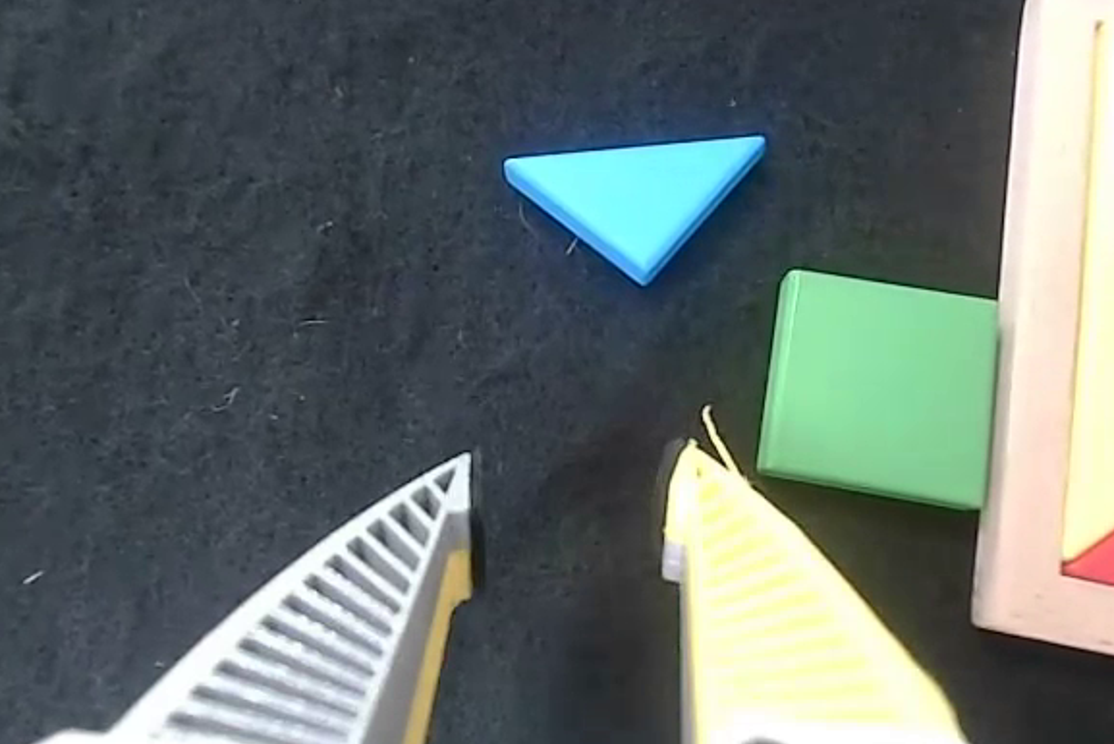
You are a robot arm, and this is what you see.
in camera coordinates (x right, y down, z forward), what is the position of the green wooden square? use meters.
(0.058, 0.006, 0.145)
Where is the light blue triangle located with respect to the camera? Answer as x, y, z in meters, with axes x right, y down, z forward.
(0.021, -0.028, 0.159)
